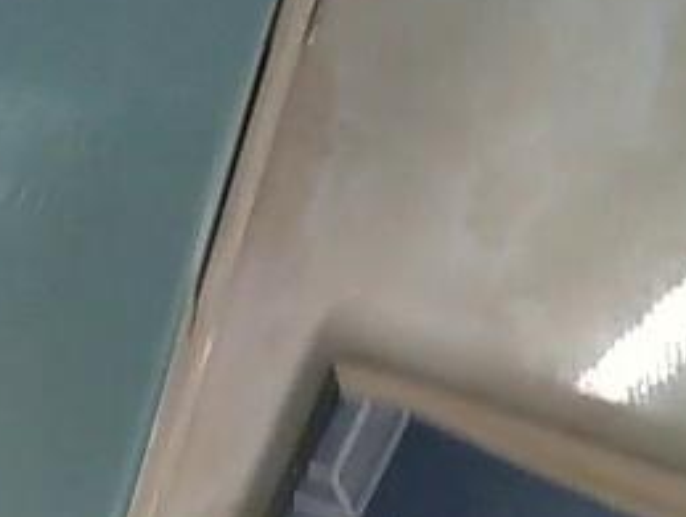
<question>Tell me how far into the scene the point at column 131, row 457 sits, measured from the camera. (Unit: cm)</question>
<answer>About 9.2 cm</answer>
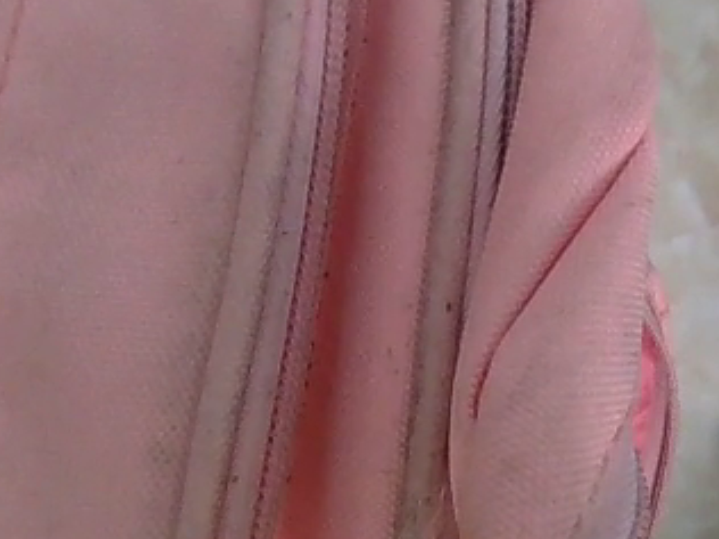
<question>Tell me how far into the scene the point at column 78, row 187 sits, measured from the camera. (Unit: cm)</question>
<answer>About 11.6 cm</answer>
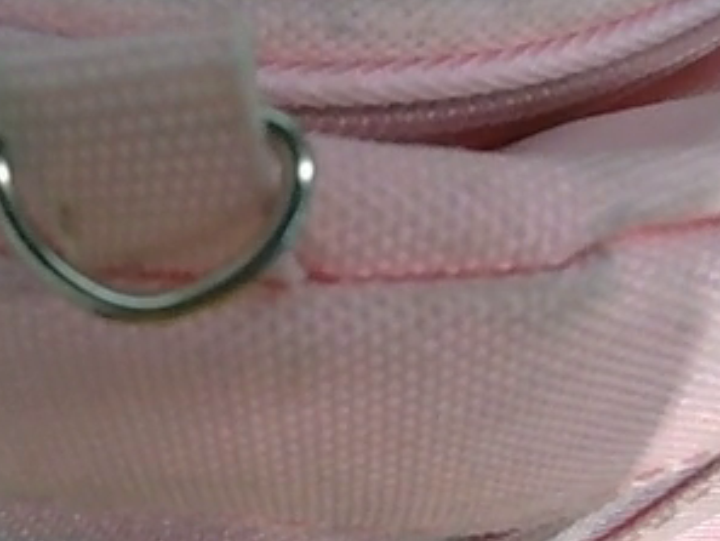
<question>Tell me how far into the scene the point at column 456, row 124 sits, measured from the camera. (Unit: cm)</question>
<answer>About 7.5 cm</answer>
